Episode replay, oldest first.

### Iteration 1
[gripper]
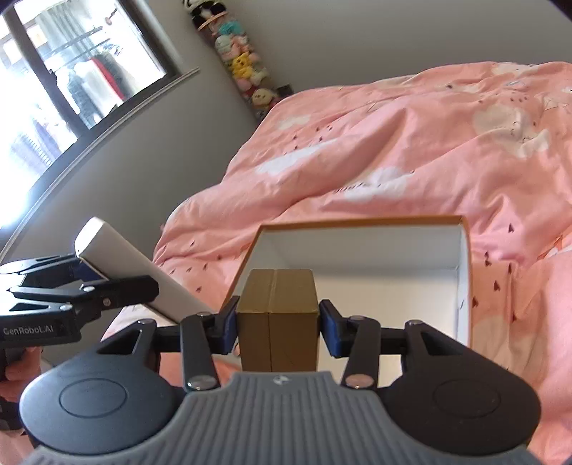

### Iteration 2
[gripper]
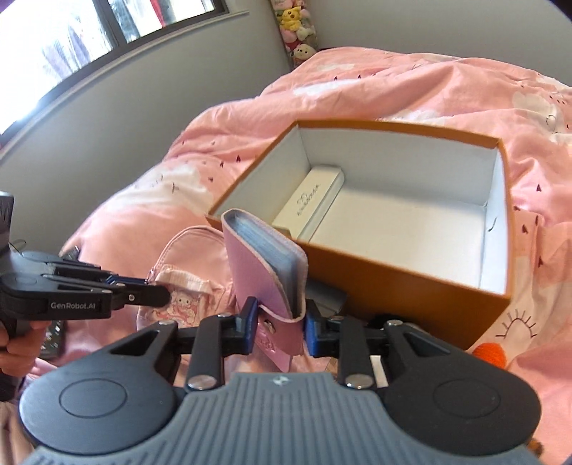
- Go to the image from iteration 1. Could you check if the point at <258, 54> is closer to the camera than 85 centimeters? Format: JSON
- {"value": false}
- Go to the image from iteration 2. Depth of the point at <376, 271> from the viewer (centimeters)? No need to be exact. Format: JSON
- {"value_cm": 19}
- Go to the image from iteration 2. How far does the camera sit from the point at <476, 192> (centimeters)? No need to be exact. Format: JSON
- {"value_cm": 29}
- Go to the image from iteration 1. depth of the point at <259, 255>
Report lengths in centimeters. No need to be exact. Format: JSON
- {"value_cm": 42}
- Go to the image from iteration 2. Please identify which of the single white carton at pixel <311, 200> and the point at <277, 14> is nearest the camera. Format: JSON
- {"value": "single white carton at pixel <311, 200>"}
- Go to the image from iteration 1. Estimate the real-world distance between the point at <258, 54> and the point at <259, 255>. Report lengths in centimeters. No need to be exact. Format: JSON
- {"value_cm": 201}
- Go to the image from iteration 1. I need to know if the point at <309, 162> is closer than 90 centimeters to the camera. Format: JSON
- {"value": true}
